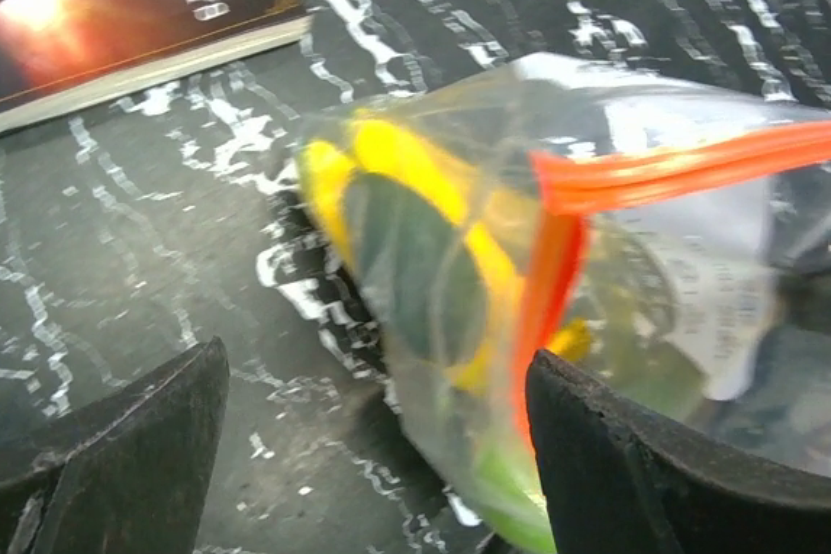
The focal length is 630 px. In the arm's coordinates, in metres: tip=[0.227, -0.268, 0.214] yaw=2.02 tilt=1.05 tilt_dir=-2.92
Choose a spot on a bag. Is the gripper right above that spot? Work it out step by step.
Bag: pixel (575, 208)
Spot straight below the gripper: (245, 360)
Offset right in the image ~ 0.021 m
Offset up in the image ~ 0.027 m
Image right, in the arm's axes = (cos(yaw), sin(yaw)) = (cos(2.02), sin(2.02)) = (-0.434, 0.901)
Image up, in the arm's axes = (-sin(yaw), cos(yaw)) = (-0.901, -0.434)
Move = offset right * image right + offset up * image up = 0.021 * (-0.434, 0.901) + 0.027 * (-0.901, -0.434) = (-0.033, 0.007) m
Target = tip + move = (0.227, -0.268) + (-0.033, 0.007) = (0.194, -0.261) m
Distance to move = sqrt((-0.033)**2 + 0.007**2) = 0.034 m
Lined up (within 0.02 m)? 0.034 >= 0.02, so no
